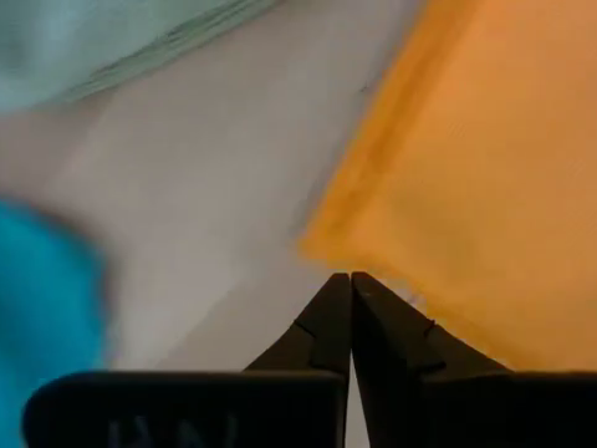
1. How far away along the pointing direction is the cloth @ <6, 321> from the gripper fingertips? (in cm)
Close to 7.3 centimetres.
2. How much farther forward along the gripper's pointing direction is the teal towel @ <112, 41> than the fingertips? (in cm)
Approximately 8.1 centimetres.
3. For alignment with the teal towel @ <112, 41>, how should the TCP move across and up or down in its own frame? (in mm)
Move 91 millimetres to the left and 71 millimetres up.
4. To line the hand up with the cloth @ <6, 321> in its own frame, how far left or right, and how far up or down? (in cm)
The sideways and vertical offset from the gripper's axis to the cloth @ <6, 321> is 16.2 centimetres to the left and 5.6 centimetres down.
